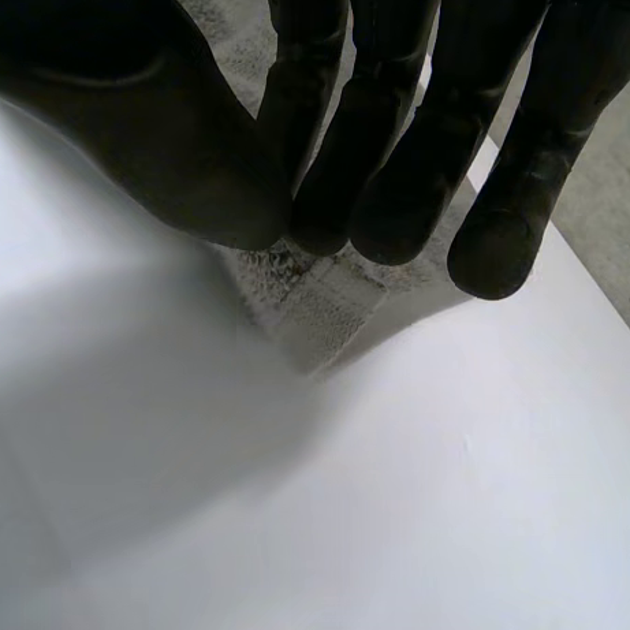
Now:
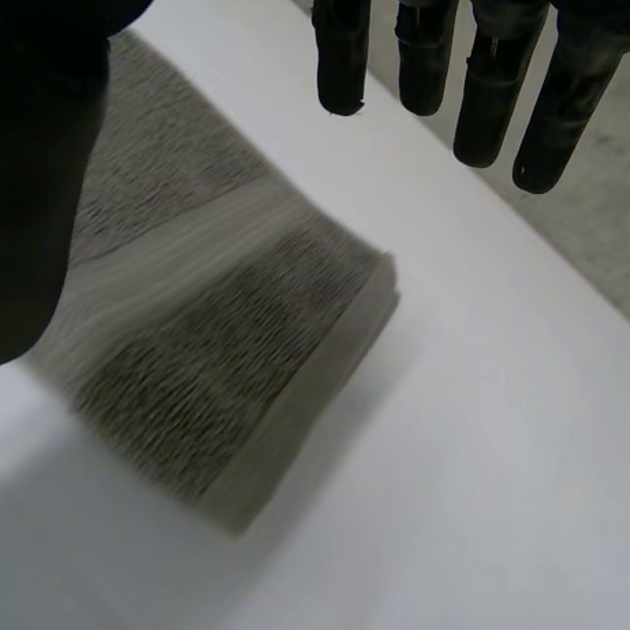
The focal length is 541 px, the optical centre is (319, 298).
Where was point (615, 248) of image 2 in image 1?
out of view
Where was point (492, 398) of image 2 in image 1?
[596, 550]
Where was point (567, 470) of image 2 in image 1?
out of view
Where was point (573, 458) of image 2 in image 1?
out of view
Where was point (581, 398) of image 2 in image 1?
out of view
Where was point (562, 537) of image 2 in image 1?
out of view
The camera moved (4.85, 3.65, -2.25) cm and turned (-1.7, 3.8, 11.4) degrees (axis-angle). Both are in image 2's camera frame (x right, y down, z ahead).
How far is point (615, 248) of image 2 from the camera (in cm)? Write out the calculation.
Same point in image 1: out of view, so can't triangulate
Depth by eye ~ 54.9 cm
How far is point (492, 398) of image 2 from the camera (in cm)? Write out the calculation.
Same point in image 1: (596, 550)
Lens distortion: small
With the camera's turn undone = (596, 550) rotated by (1.7, -3.8, -11.4) degrees = (590, 470)
Disparity in x = 590 - 492 = 98 px
Pixels from centre = 590 - 319 = 271 px
Depth = (focal length * move right - pixels from centre * move ahead) / disparity = (541 * 4.85 - 271 * (-2.25)) / 98 = (2623.85 - (-609.75)) / 98 = 3233.6 / 98 = 33.0 cm
